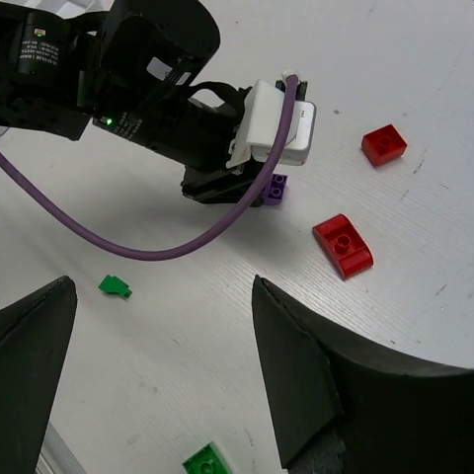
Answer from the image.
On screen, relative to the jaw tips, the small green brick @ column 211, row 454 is lower.
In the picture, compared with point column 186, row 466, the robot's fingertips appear higher.
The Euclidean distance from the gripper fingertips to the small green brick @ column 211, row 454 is 267 mm.
